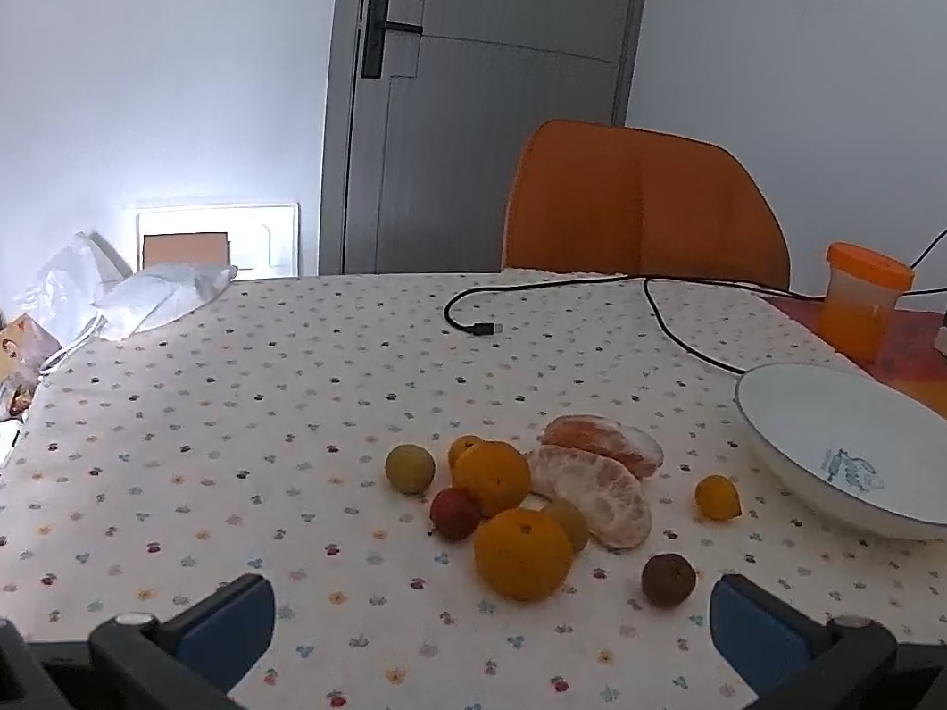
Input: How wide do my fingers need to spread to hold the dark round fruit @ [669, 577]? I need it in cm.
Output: 2.5 centimetres
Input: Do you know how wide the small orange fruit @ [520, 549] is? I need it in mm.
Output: 43 millimetres
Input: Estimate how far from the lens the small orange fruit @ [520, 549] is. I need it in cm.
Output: 28.1 centimetres
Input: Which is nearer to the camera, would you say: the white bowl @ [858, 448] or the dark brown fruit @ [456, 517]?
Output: the dark brown fruit
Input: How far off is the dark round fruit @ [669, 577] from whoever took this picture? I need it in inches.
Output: 11.4 inches
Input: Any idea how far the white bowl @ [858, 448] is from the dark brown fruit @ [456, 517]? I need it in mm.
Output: 316 millimetres
